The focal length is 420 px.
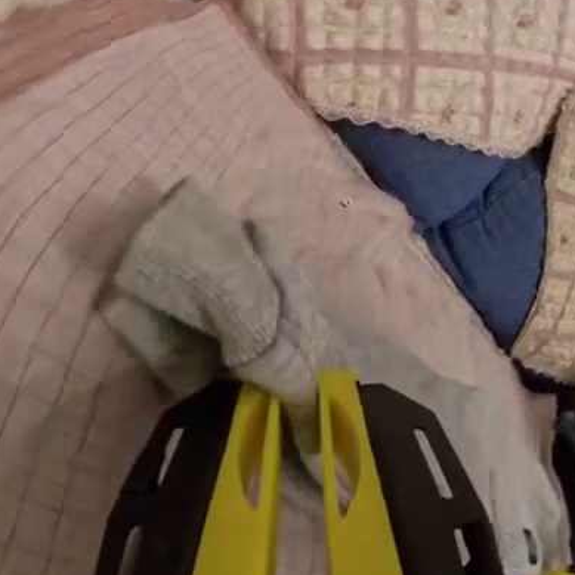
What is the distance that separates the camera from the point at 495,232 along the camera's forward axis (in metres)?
1.113

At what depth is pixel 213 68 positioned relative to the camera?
0.582 meters

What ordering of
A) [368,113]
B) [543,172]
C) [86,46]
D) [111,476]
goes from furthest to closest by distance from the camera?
[543,172] > [368,113] > [86,46] > [111,476]

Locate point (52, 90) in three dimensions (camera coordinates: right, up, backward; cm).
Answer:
(-20.9, 18.6, -32.9)

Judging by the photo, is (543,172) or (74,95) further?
(543,172)

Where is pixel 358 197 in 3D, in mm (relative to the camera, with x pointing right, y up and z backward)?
(128, 167, -758)

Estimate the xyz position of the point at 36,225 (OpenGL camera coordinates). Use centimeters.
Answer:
(-17.7, 5.0, -26.8)

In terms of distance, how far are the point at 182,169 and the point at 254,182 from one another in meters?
0.117

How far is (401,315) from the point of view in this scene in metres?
0.704

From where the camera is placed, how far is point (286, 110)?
72.2 centimetres

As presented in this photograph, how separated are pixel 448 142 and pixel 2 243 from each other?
90.3 centimetres

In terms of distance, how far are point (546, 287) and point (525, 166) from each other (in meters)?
0.378

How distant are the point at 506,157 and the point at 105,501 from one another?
44.75 inches

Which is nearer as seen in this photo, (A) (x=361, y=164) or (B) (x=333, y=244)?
(B) (x=333, y=244)

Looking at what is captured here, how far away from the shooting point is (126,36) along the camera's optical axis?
451 mm

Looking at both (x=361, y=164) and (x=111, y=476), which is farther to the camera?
(x=361, y=164)

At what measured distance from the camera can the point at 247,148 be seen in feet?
1.802

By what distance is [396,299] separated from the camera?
2.352 feet

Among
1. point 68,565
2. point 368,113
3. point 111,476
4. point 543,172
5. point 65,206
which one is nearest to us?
point 68,565

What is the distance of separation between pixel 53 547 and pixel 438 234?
1169 mm

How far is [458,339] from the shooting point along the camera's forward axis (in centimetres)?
94.6

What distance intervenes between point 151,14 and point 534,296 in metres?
1.225

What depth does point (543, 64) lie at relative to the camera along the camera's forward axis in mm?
851
